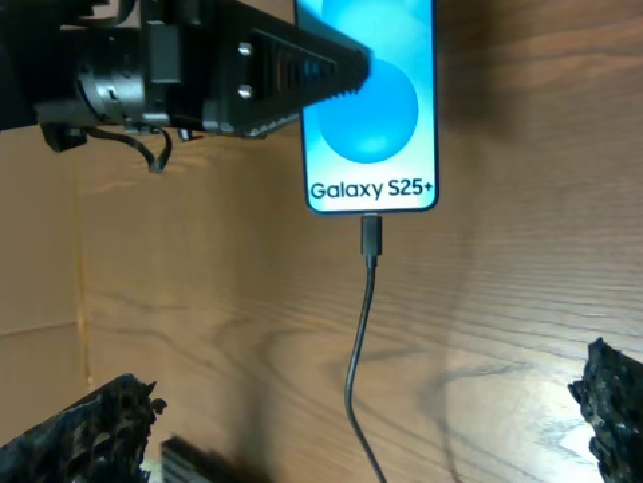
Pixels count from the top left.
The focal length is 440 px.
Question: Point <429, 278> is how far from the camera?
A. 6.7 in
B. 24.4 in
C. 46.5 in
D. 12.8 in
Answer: D

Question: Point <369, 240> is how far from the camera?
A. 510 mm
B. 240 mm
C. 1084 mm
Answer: B

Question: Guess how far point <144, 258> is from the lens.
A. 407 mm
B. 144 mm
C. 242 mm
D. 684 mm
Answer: D

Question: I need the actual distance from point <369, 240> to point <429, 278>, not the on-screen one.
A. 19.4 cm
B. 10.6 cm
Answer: B

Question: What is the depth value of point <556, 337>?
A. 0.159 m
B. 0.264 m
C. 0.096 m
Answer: B

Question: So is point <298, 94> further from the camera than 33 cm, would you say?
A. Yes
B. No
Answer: B

